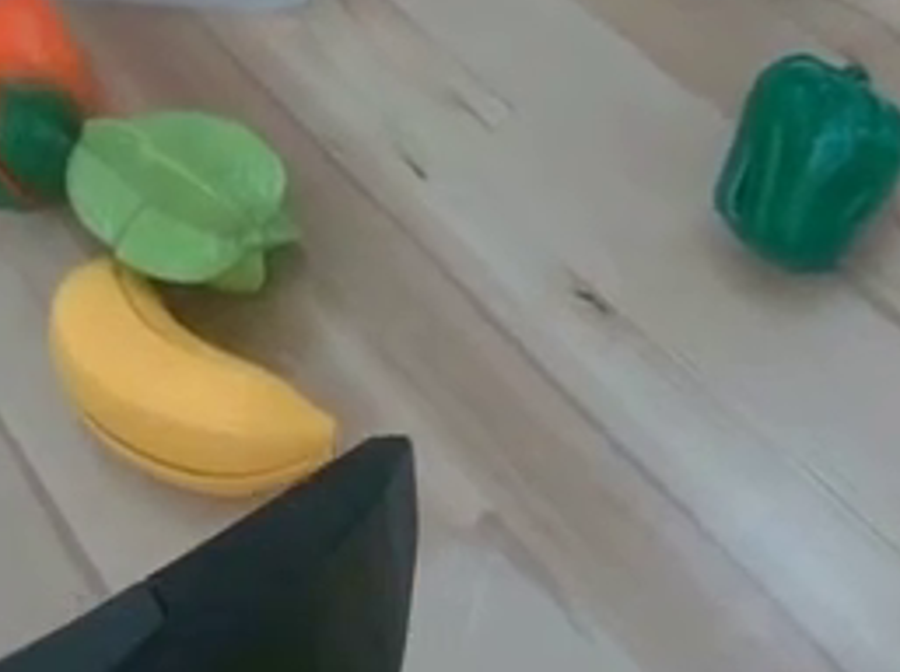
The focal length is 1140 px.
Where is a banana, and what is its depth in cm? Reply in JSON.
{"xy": [194, 414], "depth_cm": 28.2}
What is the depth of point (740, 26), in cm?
37.4
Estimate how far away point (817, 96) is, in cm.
30.1
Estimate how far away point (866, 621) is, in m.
0.269
